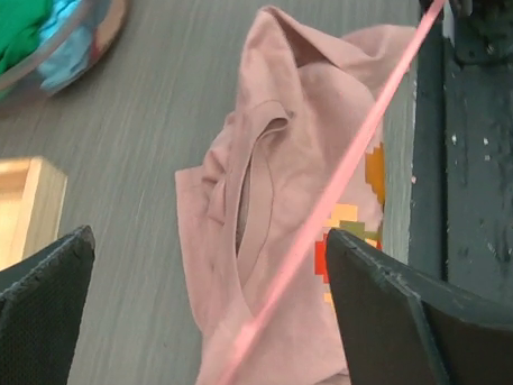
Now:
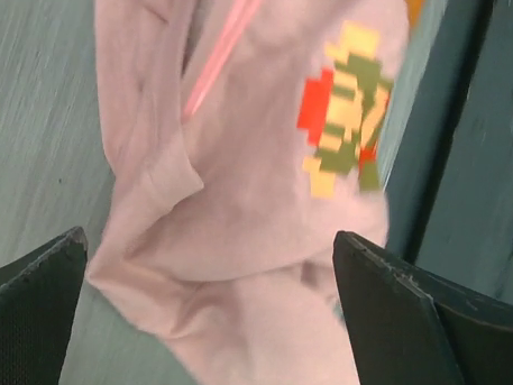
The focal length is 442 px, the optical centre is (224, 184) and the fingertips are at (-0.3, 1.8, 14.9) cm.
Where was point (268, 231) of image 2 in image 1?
[312, 350]
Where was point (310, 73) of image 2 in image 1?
[317, 238]
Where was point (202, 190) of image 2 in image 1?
[262, 329]
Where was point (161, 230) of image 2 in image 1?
[238, 367]
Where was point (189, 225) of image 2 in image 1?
[257, 358]
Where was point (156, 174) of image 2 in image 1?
[228, 320]
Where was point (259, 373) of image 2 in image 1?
out of view
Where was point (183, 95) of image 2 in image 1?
[239, 268]
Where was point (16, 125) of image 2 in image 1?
[132, 309]
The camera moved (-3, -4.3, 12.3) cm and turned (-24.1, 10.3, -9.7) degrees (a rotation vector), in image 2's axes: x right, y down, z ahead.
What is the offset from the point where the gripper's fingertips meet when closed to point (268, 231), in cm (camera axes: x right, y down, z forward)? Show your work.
In image 1: (312, 350)
Lens distortion: small
Corrected for the turn = (312, 350) rotated by (24.1, -10.3, 9.7) degrees = (216, 161)
Parallax in y = 161 − 231 = -70 px
Pixels from centre = 161 − 184 = -23 px
Depth = (focal length × move down − pixels from centre × move ahead) ÷ parallax = (442 × (-4.3) − (-23) × 12.3) ÷ (-70) = (-1900.6 − (-282.9)) ÷ (-70) = -1617.7 ÷ (-70) = 23.1 cm
Right of the camera = (x − centre x) × depth ÷ focal length = (268 − 224) × 23.1 ÷ 442 = 2.3 cm
Down from the camera = (y − centre y) × depth ÷ focal length = (231 − 184) × 23.1 ÷ 442 = 2.5 cm
From the fingertips = (right, down, depth) − fingertips = (2.3, 2.5, 23.1) − (-0.3, 1.8, 14.9) = (2.6, 0.7, 8.2) cm
Between the fingers? no
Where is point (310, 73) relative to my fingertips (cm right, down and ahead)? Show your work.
In image 1: (317, 238)
Lens distortion: small
Corrected for the turn = (317, 238) rotated by (24.1, -10.3, 9.7) degrees = (243, 58)
Parallax in x = 243 − 310 = -67 px
Pixels from centre = 243 − 224 = 19 px
Depth = (focal length × move right − pixels from centre × move ahead) ÷ parallax = (442 × (-3) − 19 × 12.3) ÷ (-67) = (-1326 − 233.7) ÷ (-67) = -1559.7 ÷ (-67) = 23.3 cm
Right of the camera = (x − centre x) × depth ÷ focal length = (310 − 224) × 23.3 ÷ 442 = 4.5 cm
Down from the camera = (y − centre y) × depth ÷ focal length = (73 − 184) × 23.3 ÷ 442 = -5.9 cm
From the fingertips = (right, down, depth) − fingertips = (4.5, -5.9, 23.3) − (-0.3, 1.8, 14.9) = (4.8, -7.7, 8.4) cm
Between the fingers? no
